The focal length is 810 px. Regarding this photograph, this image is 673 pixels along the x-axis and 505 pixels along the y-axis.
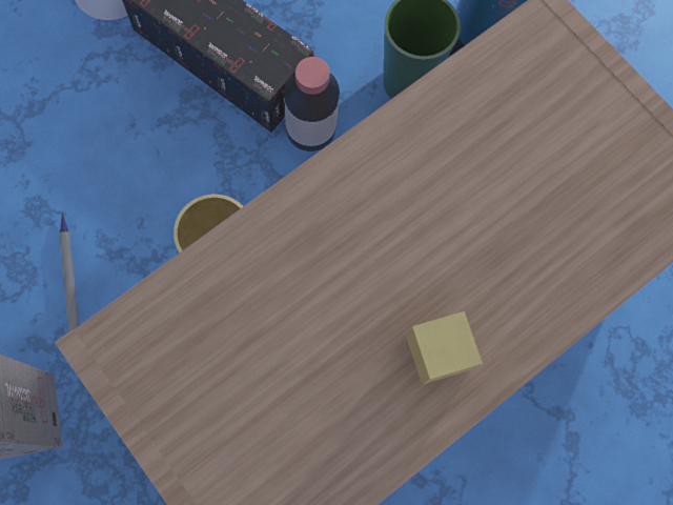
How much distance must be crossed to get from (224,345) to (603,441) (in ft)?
1.353

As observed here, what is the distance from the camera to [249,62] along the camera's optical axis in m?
0.770

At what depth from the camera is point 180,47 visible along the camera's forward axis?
0.800m

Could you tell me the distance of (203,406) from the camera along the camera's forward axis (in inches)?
20.60

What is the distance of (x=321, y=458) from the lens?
51.8cm

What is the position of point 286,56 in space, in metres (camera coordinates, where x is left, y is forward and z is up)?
(0.048, 0.773, 0.188)

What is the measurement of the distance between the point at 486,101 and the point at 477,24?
21.9 centimetres

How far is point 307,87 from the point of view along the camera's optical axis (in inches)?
28.06

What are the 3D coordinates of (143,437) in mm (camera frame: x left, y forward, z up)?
(124, 516, -119)

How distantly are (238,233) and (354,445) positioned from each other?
16.2cm

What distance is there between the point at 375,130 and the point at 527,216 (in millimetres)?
121

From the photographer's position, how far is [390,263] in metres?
0.553

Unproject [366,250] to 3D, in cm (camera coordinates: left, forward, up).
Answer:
(-2.0, 55.5, 0.1)

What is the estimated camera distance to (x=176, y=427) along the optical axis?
519 mm

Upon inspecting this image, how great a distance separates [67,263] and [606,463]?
1.779ft

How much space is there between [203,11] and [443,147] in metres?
0.332

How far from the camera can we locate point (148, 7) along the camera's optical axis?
0.780m

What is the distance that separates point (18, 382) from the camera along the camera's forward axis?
648mm
